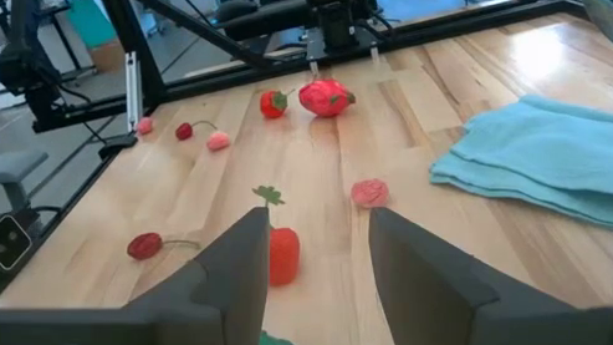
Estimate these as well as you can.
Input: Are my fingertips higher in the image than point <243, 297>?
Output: yes
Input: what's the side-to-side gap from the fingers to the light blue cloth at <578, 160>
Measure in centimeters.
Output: right by 22.1
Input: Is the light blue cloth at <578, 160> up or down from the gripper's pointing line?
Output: down
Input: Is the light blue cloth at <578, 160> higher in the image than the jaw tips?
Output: yes
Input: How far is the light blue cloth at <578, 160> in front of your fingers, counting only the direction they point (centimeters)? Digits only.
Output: 19.8
